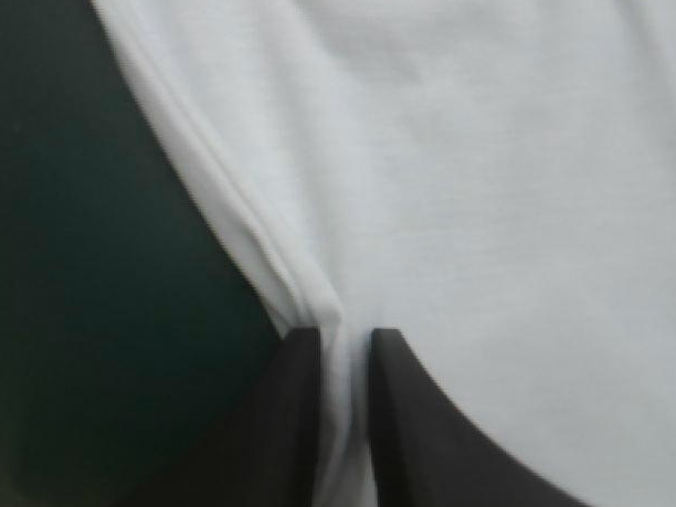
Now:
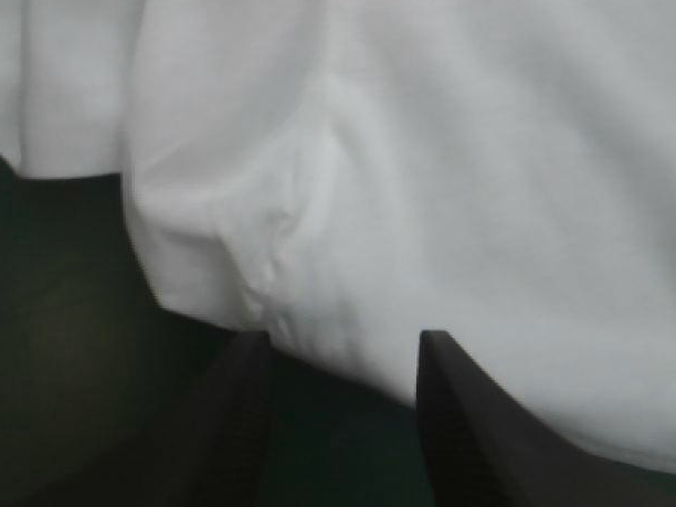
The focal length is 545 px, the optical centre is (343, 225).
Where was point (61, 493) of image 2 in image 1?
on the gripper
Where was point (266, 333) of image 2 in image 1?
on the gripper
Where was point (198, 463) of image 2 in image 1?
on the gripper
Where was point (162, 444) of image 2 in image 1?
on the gripper
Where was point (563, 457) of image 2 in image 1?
on the gripper
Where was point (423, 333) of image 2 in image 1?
on the gripper
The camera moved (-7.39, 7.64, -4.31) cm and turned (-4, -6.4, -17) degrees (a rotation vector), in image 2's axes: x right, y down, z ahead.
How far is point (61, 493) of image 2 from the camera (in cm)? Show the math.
Match in image 1: it moves with the camera, so can't triangulate
Depth ≈ 6.2 cm
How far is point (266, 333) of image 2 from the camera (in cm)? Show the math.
Match in image 1: it moves with the camera, so can't triangulate
Depth ≈ 11.5 cm
